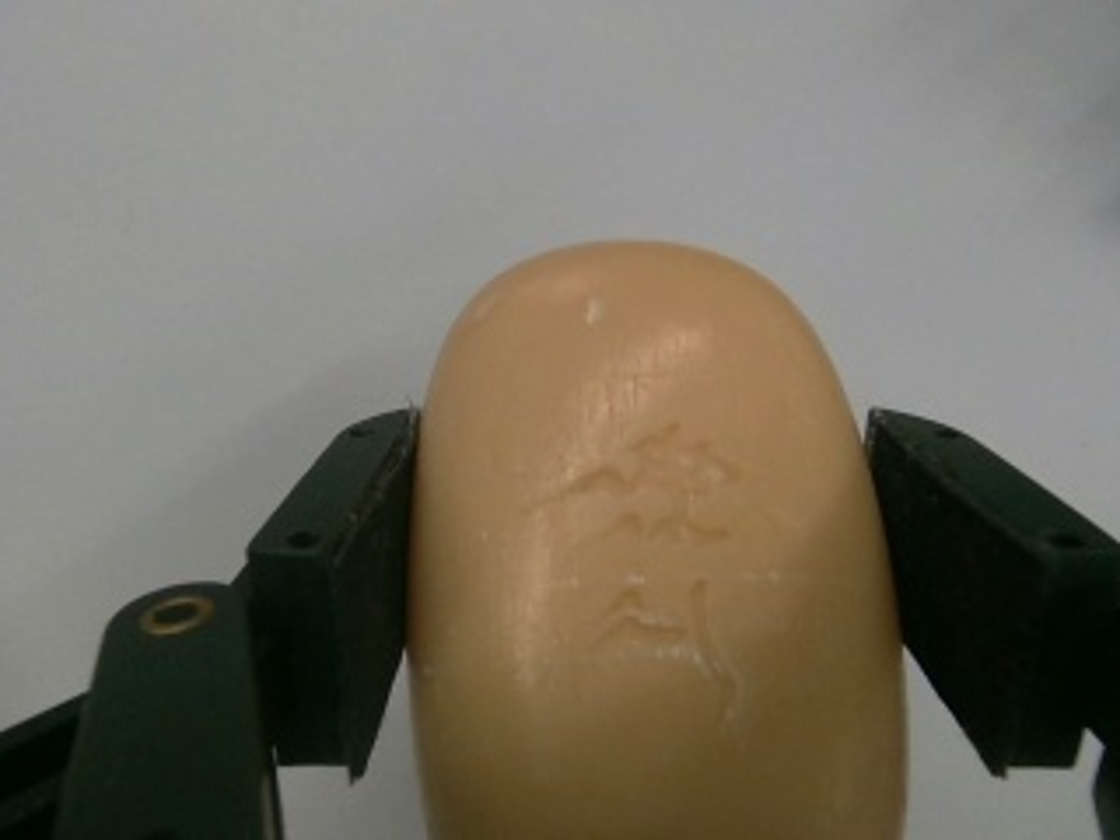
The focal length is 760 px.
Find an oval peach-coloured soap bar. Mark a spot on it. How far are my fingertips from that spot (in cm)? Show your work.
Where the fingertips would meet: at (628, 470), depth ≈ 11.4 cm
Oval peach-coloured soap bar: at (659, 666), depth ≈ 7.2 cm
Forward = object depth - fingertip depth = 7.2 - 11.4 = -4.2 cm
Right of the fingertips ≈ 0.0 cm
Down from the fingertips ≈ 1.6 cm
Distance = √(forward² + right² + down²) = √((-4.2)² + 0.0² + 1.6²) = 4.5 cm
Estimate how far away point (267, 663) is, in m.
0.07
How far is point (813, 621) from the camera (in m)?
0.08
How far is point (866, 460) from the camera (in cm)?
9.3
